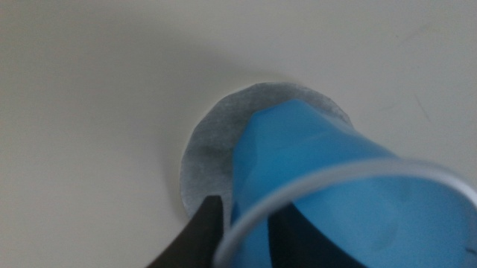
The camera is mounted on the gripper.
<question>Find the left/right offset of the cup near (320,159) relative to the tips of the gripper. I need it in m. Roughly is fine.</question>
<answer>Right 0.04 m.</answer>
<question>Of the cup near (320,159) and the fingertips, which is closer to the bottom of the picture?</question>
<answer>The fingertips.</answer>
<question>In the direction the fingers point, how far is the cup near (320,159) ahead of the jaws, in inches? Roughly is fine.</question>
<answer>2 in.</answer>
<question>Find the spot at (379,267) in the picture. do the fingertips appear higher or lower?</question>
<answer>Higher.</answer>
